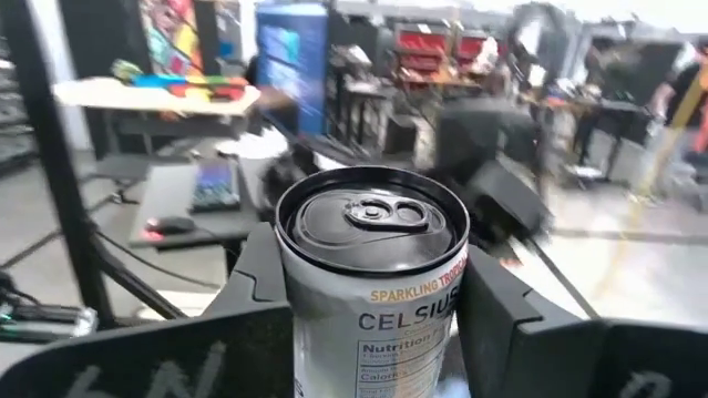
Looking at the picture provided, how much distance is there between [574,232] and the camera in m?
3.102

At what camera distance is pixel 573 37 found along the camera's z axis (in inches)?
161.25

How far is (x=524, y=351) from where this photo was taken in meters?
0.067

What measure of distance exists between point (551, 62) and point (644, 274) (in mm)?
2879

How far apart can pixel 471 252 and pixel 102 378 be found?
3.37 inches

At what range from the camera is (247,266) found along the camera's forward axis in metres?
0.082

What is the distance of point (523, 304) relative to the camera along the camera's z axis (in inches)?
3.01

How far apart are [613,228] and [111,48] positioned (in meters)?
4.767

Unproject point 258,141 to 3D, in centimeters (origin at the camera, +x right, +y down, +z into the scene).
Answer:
(-41.0, -24.8, 154.5)

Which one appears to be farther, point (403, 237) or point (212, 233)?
point (212, 233)

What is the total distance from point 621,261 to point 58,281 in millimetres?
3856

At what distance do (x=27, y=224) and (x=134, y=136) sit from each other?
0.990 meters

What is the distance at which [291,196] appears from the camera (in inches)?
4.06

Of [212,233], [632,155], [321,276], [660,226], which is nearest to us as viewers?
[321,276]

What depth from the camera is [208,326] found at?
0.050 metres

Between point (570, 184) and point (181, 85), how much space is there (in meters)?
4.136

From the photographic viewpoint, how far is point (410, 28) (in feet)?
14.265

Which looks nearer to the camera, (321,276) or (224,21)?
(321,276)

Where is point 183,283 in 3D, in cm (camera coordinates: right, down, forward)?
(-98.8, 48.8, 206.5)

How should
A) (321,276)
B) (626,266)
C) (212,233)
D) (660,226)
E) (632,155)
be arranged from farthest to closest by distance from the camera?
(632,155) → (660,226) → (626,266) → (212,233) → (321,276)

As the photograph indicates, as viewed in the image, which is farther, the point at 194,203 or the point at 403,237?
the point at 194,203

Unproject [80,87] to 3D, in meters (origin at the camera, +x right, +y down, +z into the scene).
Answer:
(-1.791, -0.732, 2.332)

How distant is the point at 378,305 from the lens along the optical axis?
0.082 meters
